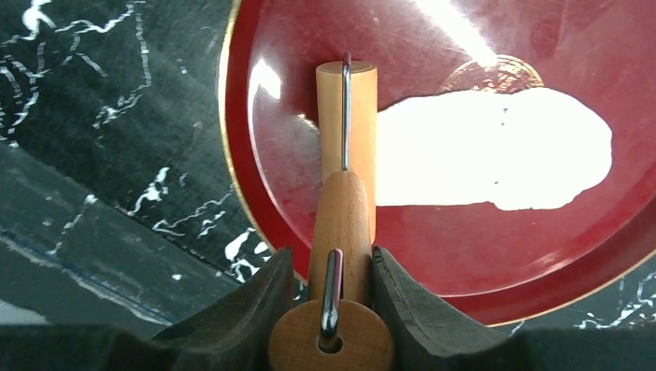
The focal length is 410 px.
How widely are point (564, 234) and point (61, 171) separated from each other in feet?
1.103

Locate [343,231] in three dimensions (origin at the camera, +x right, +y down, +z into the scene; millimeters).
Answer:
(5, 16, 139)

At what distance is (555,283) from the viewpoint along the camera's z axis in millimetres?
289

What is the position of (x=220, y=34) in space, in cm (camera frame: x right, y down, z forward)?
(-5.7, -8.0, 21.8)

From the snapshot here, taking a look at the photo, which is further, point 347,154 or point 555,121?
point 555,121

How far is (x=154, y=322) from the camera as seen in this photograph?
0.306 meters

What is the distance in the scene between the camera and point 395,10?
21.3 centimetres

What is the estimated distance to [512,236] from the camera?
0.920ft

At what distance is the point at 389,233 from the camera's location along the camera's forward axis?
275mm

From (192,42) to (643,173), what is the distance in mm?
292

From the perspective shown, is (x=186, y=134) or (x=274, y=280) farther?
(x=186, y=134)

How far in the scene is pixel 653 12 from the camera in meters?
0.218

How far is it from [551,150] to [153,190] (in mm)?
249

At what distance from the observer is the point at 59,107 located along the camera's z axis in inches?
9.17

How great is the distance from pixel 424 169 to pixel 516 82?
0.071 meters

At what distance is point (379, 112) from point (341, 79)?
49 mm

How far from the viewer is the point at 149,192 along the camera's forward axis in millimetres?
258

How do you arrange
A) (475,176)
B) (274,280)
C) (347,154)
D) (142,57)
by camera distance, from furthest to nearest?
(475,176) > (142,57) > (347,154) > (274,280)

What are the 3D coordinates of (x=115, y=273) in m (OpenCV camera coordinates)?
(-0.151, 0.063, 0.287)

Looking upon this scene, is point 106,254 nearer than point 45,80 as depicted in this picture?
No

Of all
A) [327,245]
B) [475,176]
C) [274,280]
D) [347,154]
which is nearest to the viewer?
[274,280]

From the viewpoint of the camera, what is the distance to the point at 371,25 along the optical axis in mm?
215

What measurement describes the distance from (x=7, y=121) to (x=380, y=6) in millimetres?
219
